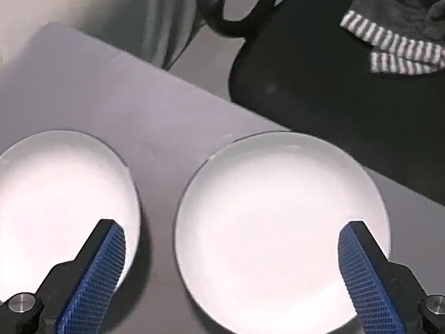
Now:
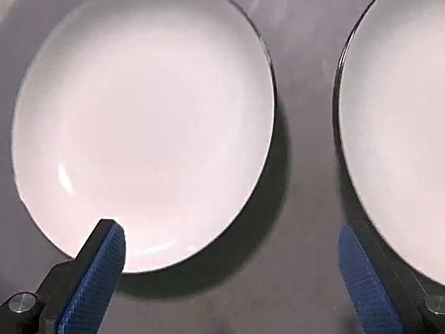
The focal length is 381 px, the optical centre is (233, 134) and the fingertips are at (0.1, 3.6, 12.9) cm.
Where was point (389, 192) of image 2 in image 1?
[209, 284]
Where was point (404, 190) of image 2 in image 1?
[221, 284]
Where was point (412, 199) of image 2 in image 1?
[227, 291]
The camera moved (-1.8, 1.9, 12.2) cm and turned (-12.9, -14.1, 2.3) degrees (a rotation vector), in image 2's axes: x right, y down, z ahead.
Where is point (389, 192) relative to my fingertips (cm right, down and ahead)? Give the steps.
Same point in image 1: (209, 284)
Lens distortion: too large to triangulate
Depth by eye ≈ 15.7 cm
Right of the camera ≈ 6.9 cm
Down from the camera ≈ 2.6 cm
Offset = (right, down, depth) - fingertips = (6.9, 2.6, 15.7) - (0.1, 3.6, 12.9) = (6.8, -1.0, 2.8) cm
If I closed now, would that point be between the fingertips? no
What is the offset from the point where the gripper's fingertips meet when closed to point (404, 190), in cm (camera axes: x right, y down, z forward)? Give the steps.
Same point in image 1: (221, 284)
Lens distortion: too large to triangulate
Depth by eye ≈ 16.1 cm
Right of the camera ≈ 7.9 cm
Down from the camera ≈ 2.5 cm
Offset = (right, down, depth) - fingertips = (7.9, 2.5, 16.1) - (0.1, 3.6, 12.9) = (7.8, -1.1, 3.2) cm
If I closed now, would that point be between the fingertips? no
